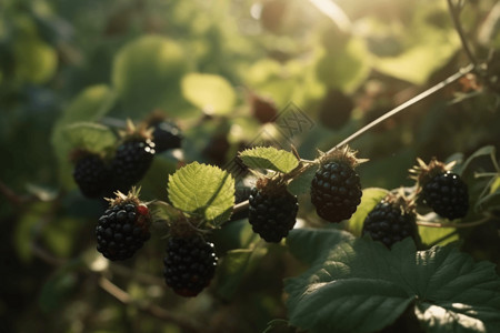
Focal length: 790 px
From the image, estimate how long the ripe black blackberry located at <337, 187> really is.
2.7cm.

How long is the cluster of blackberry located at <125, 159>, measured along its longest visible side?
5.1cm.

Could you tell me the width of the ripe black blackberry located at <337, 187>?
1.8cm.

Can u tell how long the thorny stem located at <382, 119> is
10.9cm.

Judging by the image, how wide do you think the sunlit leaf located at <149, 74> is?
4.9cm.

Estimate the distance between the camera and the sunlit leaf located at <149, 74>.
46.9cm.

